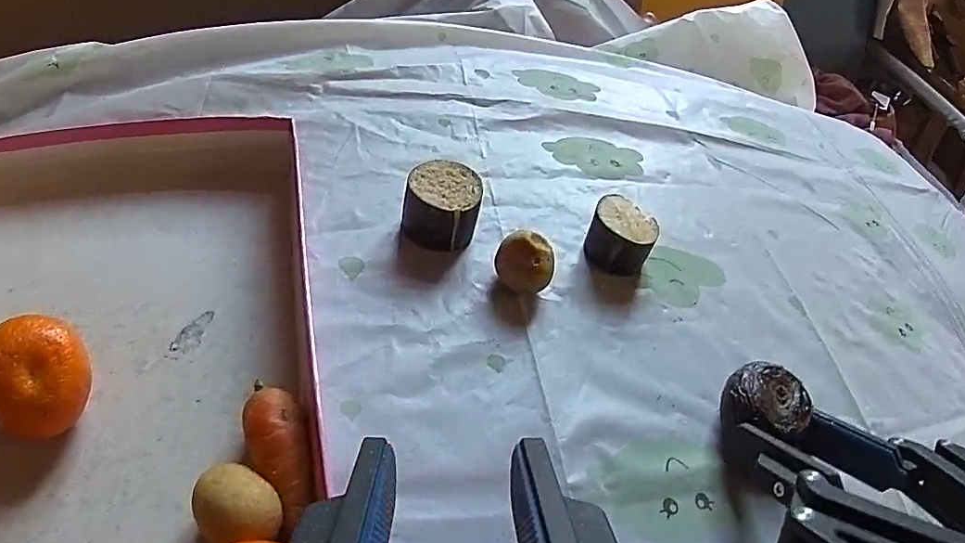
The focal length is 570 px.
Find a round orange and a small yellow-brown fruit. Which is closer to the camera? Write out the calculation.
Round orange: at (34, 360), depth ~ 14.1 cm
Small yellow-brown fruit: at (523, 260), depth ~ 23.5 cm
Compare the depths: 14.1 < 23.5
Closer to the camera: round orange
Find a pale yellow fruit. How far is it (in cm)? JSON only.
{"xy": [234, 507], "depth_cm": 13.6}
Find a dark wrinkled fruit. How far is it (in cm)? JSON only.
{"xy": [760, 394], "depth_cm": 19.9}
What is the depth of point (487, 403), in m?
0.206
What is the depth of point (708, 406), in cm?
21.9
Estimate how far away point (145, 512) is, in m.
0.149
